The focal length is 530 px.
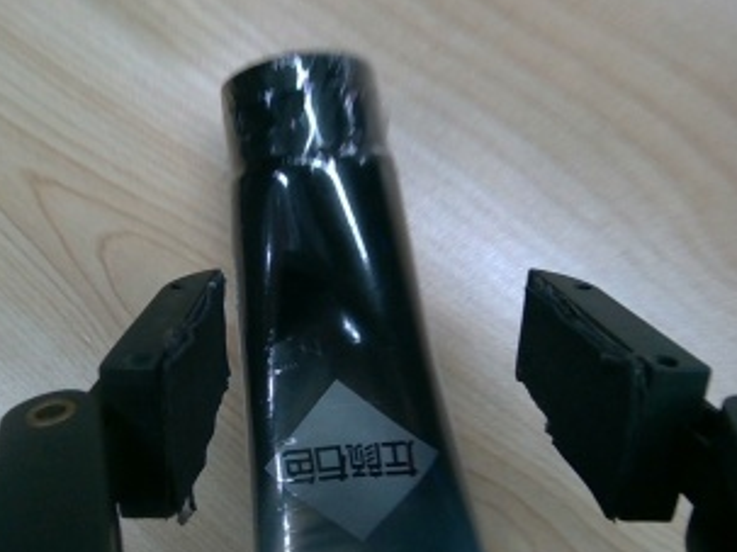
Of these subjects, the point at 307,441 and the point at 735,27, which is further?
the point at 735,27

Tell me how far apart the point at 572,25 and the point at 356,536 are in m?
0.146

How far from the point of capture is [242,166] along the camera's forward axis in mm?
114

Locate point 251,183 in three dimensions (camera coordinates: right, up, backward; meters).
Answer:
(-0.025, 0.020, -0.112)

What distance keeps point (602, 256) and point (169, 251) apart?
119 millimetres

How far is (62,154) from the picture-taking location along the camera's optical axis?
0.148m

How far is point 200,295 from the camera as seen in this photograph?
87 millimetres

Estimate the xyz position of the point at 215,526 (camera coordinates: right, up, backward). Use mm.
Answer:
(-41, -67, -138)

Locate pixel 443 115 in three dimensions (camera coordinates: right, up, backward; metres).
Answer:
(0.021, 0.045, -0.151)

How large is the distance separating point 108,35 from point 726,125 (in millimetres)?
179

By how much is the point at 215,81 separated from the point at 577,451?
5.21 inches

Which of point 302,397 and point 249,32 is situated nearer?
point 302,397

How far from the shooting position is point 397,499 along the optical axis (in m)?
0.109

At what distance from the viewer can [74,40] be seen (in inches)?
5.99

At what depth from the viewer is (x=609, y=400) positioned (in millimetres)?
75

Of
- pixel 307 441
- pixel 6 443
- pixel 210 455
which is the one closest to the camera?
pixel 6 443

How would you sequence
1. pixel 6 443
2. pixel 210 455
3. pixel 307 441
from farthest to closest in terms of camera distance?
pixel 210 455
pixel 307 441
pixel 6 443

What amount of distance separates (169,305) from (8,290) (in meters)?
0.093

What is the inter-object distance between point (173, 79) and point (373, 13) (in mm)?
61

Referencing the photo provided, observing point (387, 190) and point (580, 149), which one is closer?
point (387, 190)

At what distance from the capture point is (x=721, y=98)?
154 mm

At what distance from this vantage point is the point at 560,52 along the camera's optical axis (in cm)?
15.4

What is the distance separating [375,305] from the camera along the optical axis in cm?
11.1
